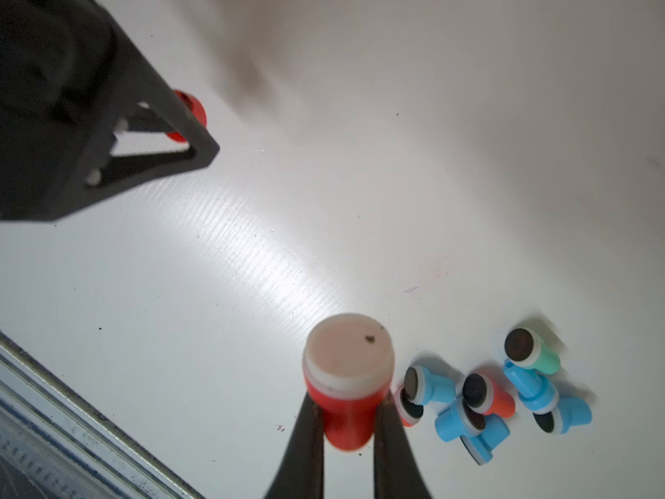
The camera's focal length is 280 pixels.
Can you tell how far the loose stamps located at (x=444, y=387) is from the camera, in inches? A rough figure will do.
Maybe 9 in.
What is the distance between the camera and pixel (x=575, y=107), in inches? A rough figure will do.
The depth is 7 in.
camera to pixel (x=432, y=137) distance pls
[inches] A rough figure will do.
Roughly 7 in from the viewpoint.
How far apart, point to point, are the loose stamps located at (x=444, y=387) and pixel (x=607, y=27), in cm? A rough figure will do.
25 cm
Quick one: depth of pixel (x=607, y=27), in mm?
Roughly 155 mm.
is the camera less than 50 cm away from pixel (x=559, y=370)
yes
